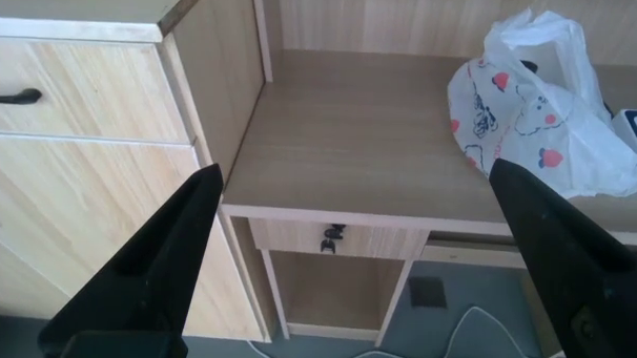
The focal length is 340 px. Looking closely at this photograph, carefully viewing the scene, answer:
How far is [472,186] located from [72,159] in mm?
540

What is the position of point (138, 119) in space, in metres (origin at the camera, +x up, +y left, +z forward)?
(0.066, 0.199, 0.384)

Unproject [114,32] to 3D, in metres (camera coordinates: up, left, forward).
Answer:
(0.133, 0.184, 0.315)

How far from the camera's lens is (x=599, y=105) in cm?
51.1

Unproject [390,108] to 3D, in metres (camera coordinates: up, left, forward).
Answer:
(0.124, -0.127, 0.610)

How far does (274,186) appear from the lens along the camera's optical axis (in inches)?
19.63

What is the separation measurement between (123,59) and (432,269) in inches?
39.24

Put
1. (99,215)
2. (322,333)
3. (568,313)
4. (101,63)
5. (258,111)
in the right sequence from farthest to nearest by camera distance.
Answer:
(322,333) > (258,111) > (99,215) > (101,63) > (568,313)

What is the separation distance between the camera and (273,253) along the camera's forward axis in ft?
2.131

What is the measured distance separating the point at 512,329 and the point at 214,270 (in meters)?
0.851

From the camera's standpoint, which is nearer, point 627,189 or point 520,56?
point 627,189

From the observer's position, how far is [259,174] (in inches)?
20.14

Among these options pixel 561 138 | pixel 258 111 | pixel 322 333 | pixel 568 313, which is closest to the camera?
pixel 568 313

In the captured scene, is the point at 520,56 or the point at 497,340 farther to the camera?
the point at 497,340

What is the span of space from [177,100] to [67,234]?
14.71 inches

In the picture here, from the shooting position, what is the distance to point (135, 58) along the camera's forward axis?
33.3cm

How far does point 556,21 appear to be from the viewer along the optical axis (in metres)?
0.524

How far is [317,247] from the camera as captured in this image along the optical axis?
551mm

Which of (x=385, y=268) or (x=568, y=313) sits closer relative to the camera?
(x=568, y=313)

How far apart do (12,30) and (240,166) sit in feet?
0.928

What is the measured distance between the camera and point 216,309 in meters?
0.736

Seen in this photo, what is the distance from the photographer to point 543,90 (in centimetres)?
39.5

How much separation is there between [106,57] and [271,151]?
25.6 cm
